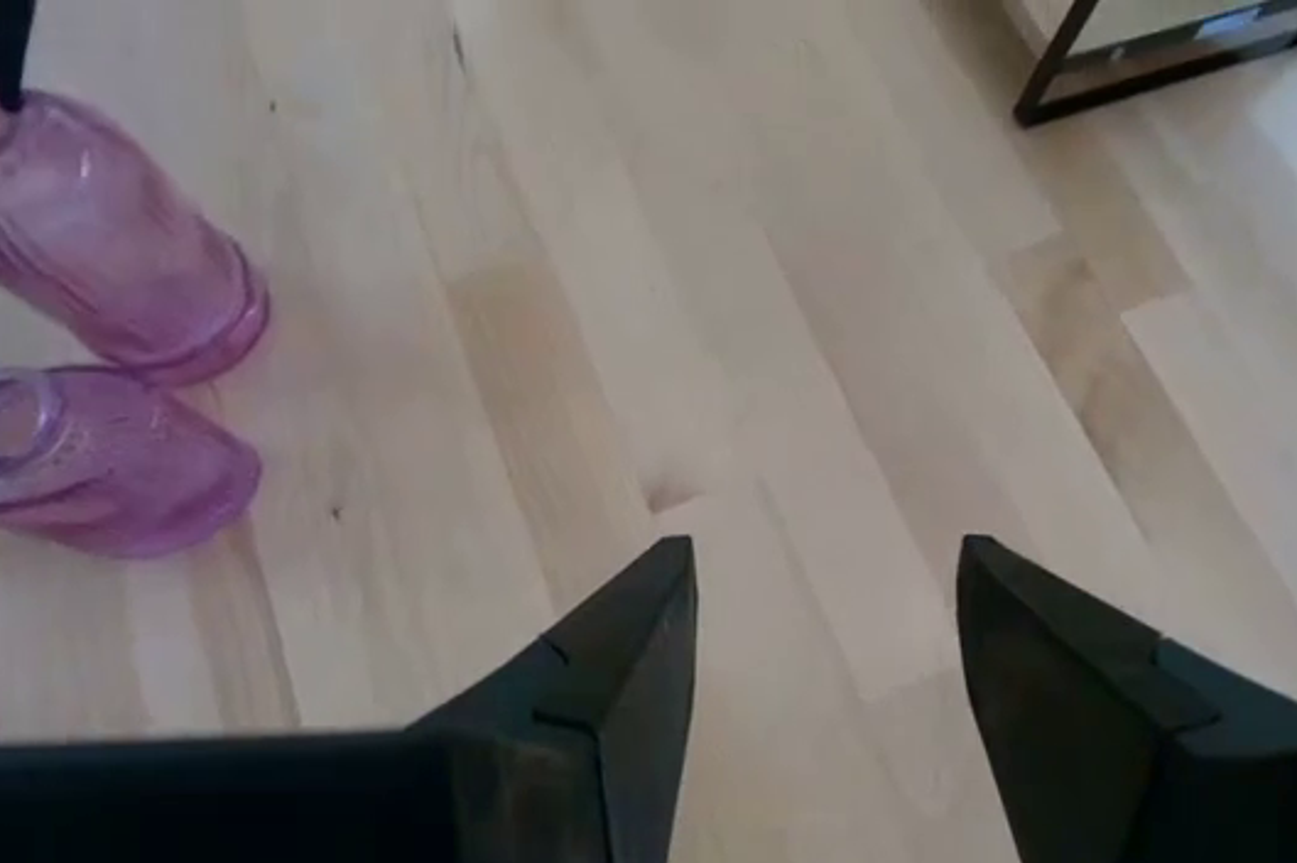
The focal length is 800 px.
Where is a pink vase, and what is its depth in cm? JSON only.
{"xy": [106, 248], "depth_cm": 24.0}
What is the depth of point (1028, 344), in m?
0.361
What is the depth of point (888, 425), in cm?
34.1
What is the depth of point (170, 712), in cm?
27.9
